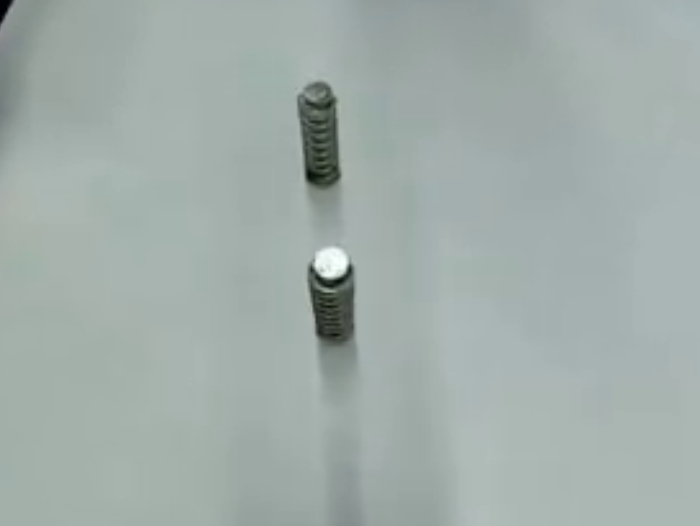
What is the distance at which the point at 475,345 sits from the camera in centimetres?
22.6

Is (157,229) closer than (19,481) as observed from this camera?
No

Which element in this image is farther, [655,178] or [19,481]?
[655,178]

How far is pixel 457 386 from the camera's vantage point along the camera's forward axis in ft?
0.712

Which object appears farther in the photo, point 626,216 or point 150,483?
point 626,216

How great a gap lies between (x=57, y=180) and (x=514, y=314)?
246 mm

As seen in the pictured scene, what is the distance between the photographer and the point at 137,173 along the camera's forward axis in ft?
0.883

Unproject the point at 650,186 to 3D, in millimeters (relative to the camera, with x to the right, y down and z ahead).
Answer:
(166, -52, 272)

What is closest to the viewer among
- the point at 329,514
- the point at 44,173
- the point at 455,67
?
the point at 329,514

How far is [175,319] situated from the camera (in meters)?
0.230

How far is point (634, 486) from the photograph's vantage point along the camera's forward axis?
197 millimetres

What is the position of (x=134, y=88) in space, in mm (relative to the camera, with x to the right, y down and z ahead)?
(-126, -112, 301)

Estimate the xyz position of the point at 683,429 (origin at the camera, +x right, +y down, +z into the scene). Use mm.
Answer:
(155, 68, 209)

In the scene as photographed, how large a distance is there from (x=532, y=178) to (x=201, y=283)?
17.1 cm

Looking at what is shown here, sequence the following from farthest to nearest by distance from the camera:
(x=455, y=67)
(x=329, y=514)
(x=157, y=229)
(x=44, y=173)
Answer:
(x=455, y=67)
(x=44, y=173)
(x=157, y=229)
(x=329, y=514)

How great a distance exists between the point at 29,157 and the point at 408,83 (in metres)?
0.222

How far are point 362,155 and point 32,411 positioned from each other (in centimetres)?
20.0

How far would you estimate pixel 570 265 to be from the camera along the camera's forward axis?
0.245 m

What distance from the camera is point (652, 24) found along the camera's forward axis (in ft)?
1.153

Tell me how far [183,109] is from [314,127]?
0.106 metres

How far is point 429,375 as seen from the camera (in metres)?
0.219

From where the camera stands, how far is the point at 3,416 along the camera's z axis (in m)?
0.209

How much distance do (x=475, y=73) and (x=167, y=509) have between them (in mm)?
281
